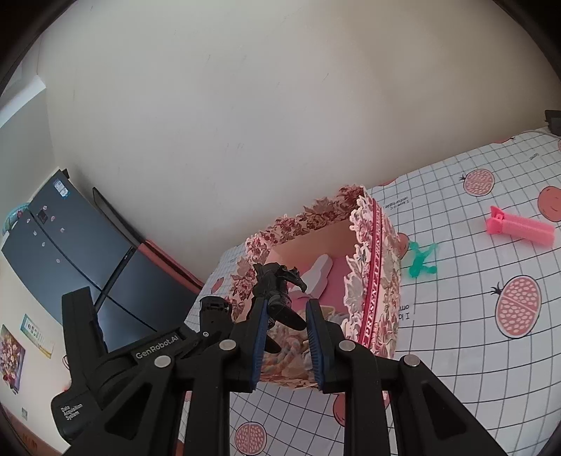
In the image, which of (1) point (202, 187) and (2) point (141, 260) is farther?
(2) point (141, 260)

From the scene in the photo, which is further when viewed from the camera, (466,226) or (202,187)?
(202,187)

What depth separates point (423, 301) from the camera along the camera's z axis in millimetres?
210

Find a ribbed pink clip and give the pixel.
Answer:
(521, 229)

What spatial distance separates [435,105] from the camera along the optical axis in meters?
0.279

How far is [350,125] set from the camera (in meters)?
0.401

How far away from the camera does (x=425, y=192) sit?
30.9 cm

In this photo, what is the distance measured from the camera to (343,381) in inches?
2.52

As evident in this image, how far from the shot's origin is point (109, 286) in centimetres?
104.4

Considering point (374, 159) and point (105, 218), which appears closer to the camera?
point (374, 159)

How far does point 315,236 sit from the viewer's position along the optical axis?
354 mm

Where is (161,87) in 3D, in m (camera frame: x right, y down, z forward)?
(-0.371, -0.485, 0.442)

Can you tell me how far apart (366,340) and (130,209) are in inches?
59.19

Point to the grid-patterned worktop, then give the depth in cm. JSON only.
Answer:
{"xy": [456, 316], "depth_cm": 16.7}

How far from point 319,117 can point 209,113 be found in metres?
0.308

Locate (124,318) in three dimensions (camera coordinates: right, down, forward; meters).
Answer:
(-1.024, 0.456, 1.057)

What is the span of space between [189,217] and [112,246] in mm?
766

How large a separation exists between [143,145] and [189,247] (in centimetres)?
67.9

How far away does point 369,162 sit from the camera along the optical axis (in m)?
0.451

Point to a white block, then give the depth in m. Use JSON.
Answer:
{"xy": [321, 272], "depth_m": 0.350}
